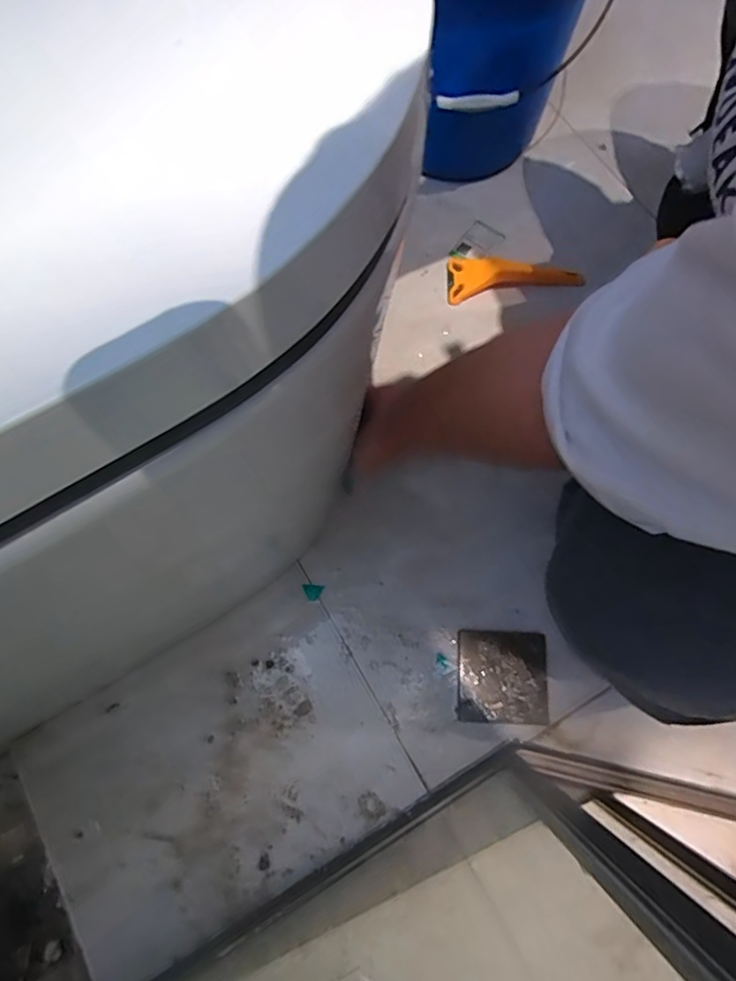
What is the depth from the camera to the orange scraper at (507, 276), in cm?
68.7
